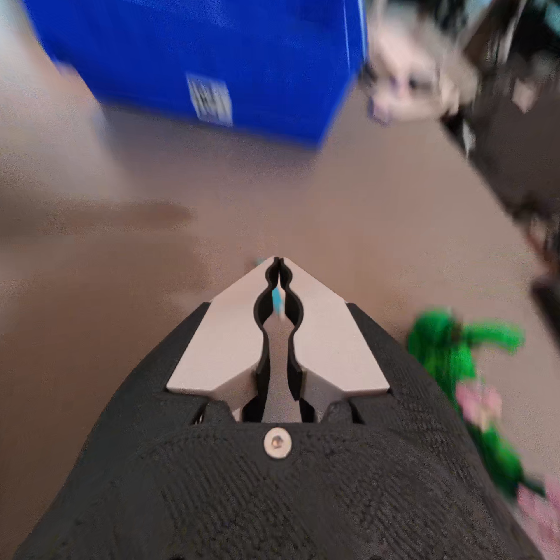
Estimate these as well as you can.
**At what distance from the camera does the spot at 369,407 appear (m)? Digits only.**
0.061

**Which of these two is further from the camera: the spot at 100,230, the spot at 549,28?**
spot at 549,28

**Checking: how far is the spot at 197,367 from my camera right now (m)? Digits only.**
0.071

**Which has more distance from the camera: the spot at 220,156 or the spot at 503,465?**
spot at 220,156

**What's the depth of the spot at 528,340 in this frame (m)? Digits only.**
0.253

